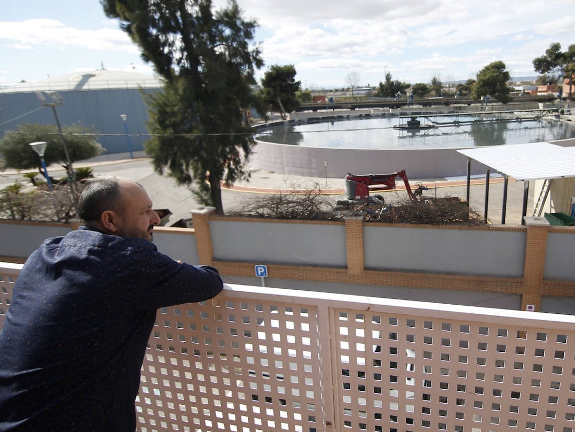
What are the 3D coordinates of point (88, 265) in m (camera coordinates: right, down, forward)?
(-0.67, 0.17, 1.35)

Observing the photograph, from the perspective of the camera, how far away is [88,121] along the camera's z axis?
3901 centimetres

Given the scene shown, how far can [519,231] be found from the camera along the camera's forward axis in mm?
7840

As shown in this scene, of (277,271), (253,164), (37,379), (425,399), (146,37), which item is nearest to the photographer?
(37,379)

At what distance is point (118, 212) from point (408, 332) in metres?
1.20

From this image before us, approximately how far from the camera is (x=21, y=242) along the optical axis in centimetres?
1173

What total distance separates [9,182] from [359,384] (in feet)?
105

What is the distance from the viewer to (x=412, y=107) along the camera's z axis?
62297mm

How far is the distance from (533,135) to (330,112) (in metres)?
27.0

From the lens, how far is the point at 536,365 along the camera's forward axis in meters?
1.56

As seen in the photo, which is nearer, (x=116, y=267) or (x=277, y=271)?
(x=116, y=267)

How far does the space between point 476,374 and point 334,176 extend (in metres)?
21.9

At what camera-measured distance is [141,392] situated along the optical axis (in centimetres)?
202

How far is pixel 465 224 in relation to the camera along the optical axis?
826 cm

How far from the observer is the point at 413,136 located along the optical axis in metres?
34.2

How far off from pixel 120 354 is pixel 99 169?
31494 mm

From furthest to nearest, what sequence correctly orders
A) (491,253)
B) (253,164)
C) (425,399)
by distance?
(253,164) > (491,253) > (425,399)

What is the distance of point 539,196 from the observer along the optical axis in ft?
41.9

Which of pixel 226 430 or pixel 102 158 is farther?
pixel 102 158

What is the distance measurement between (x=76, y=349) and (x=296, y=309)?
81 centimetres

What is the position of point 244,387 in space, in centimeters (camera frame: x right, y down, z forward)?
(-19, 77, 180)

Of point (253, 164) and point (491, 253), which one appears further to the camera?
point (253, 164)

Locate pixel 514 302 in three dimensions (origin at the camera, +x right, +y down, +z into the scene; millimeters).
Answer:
(4674, 1777, 8243)
